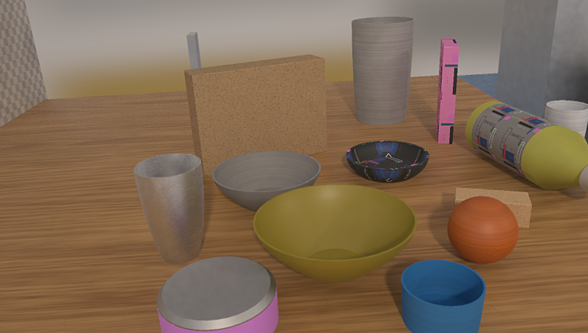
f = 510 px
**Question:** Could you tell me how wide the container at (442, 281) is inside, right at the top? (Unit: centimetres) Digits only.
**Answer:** 5

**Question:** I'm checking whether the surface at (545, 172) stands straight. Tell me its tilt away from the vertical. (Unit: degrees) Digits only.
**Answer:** 9

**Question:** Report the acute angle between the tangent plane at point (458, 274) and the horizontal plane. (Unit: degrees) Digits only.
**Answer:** 87

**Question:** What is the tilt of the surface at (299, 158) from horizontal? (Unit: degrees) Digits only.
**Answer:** 66

